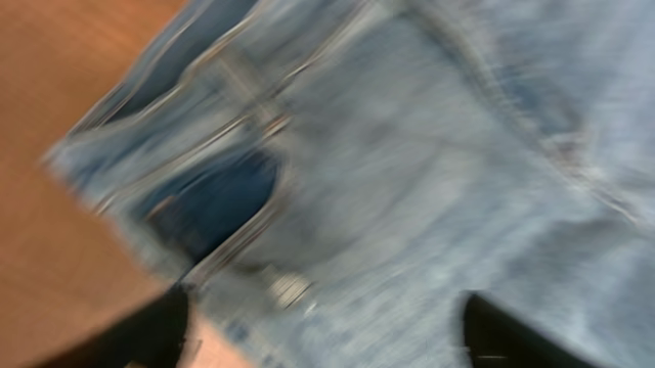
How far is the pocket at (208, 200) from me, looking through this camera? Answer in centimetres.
I'd say 19 centimetres.
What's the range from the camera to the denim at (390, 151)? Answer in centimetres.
20 centimetres or so.
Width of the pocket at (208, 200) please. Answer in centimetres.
Approximately 4 centimetres.
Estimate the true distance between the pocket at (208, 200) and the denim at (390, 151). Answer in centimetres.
Somewhere around 11 centimetres.
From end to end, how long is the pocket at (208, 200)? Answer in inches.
Around 3 inches, longest side.
